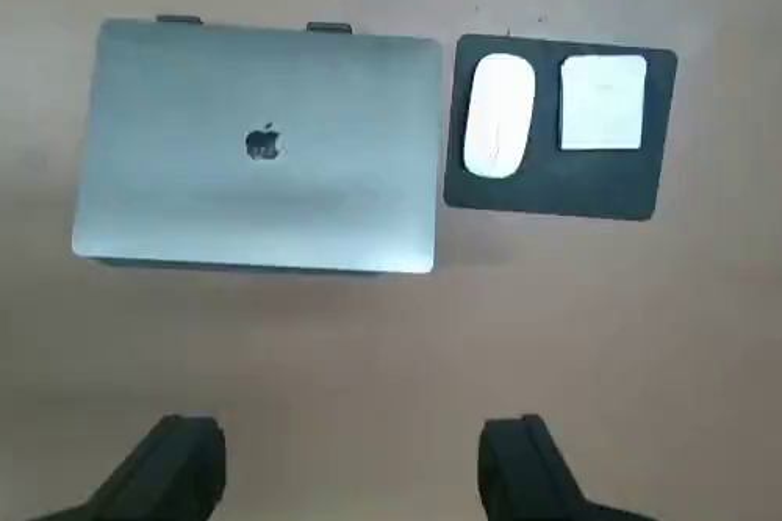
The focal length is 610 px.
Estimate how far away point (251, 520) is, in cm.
66.8
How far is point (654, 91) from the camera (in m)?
0.572
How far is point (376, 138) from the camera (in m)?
0.526
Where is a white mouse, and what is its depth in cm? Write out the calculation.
Pixel: (498, 119)
Edges: (490, 176), (508, 54)
Apparent size = sqrt((508 - 490)^2 + (176 - 54)^2) = 123 px
Actual size ≈ 11.2 cm
Depth = focal length * actual size / apparent size = 610 * 11.2 / 123 = 55.5 cm
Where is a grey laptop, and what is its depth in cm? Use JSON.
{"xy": [260, 147], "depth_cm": 52.0}
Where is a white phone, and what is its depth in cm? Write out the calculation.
Pixel: (602, 100)
Edges: (603, 55), (603, 149)
Apparent size = 149 - 55 = 94 px
Actual size ≈ 8.6 cm
Depth = focal length * actual size / apparent size = 610 * 8.6 / 94 = 55.8 cm
